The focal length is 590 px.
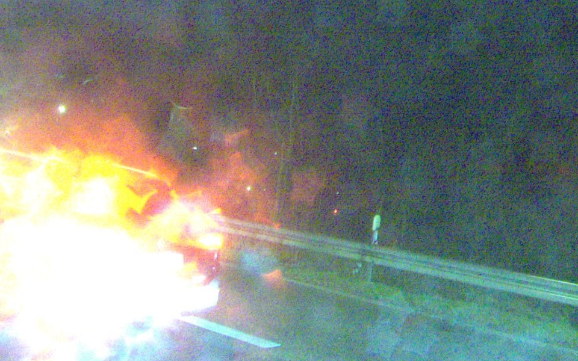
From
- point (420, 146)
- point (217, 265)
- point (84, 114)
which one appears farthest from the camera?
point (84, 114)

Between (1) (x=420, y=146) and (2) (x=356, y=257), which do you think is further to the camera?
(1) (x=420, y=146)

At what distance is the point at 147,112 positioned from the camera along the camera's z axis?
75.4 ft

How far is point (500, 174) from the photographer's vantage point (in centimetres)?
1226

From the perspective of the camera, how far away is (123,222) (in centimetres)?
475

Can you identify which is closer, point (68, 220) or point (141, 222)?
point (68, 220)

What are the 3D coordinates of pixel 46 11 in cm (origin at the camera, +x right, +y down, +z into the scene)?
(-1365, -931, 3770)

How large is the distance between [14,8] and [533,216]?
34.9 m

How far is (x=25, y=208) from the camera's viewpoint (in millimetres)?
4816

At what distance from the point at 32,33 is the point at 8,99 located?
3.94 metres

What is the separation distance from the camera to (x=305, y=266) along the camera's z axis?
1144 cm

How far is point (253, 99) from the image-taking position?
19787 millimetres

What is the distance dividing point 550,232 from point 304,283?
5.03 metres

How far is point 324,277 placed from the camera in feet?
34.0

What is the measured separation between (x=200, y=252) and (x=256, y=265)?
607 centimetres

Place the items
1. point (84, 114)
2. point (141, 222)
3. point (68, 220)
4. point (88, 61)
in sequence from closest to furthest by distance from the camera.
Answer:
point (68, 220) < point (141, 222) < point (84, 114) < point (88, 61)

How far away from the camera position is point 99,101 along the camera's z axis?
2391 cm

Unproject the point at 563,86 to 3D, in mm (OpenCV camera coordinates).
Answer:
(6445, -2162, 13225)

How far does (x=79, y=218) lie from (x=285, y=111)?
1288cm

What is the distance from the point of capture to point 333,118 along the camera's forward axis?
16.6 m

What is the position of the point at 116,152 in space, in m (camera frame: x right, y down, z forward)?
(-6.60, -1.03, 25.05)

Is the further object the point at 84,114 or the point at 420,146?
the point at 84,114

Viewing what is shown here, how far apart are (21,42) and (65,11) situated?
298 centimetres
